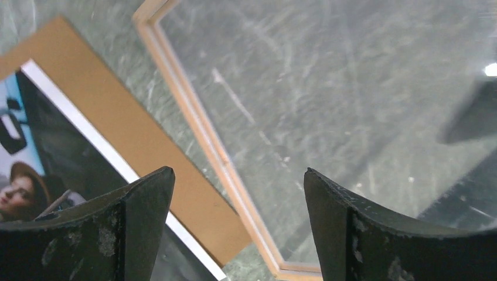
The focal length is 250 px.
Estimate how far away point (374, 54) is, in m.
0.41
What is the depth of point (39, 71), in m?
0.31
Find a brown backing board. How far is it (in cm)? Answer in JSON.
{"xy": [55, 48], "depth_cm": 31.5}
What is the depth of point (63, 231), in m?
0.06
